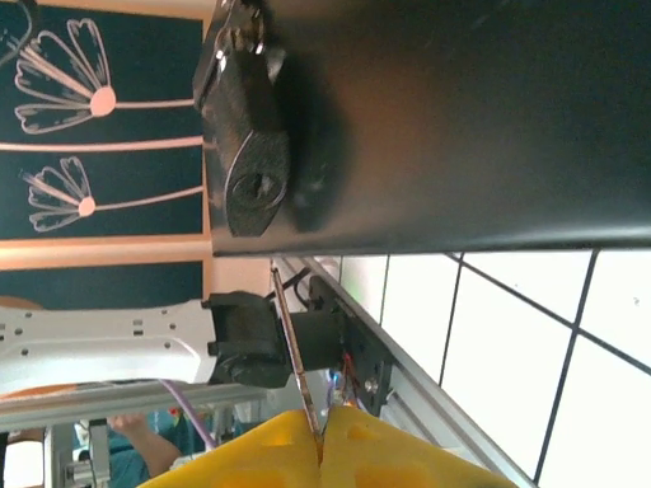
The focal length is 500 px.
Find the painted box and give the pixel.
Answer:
(511, 83)

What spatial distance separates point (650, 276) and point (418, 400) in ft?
0.73

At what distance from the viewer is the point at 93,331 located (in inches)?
16.33

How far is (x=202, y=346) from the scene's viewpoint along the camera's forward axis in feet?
1.45

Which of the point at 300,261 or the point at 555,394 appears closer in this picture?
the point at 555,394

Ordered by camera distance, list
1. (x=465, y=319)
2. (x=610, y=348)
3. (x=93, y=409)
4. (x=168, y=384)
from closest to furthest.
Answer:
(x=610, y=348)
(x=465, y=319)
(x=168, y=384)
(x=93, y=409)

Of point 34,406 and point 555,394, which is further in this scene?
point 34,406

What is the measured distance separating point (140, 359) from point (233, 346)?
0.08m

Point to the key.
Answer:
(294, 348)

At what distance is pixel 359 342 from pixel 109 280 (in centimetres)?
44.3

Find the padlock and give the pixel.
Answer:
(247,132)

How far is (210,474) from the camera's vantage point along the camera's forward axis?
0.225 ft

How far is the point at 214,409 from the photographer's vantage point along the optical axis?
76.4cm

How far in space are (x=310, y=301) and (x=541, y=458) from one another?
348mm

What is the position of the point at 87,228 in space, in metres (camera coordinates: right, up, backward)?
(-0.343, 0.023, -0.708)

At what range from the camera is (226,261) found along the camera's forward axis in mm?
800

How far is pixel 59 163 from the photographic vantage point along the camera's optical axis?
2.195 ft

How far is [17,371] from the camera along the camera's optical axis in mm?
382

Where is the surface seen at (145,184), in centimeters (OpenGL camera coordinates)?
(-26.0, 8.6, -71.8)

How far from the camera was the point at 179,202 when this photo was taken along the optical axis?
0.74 m
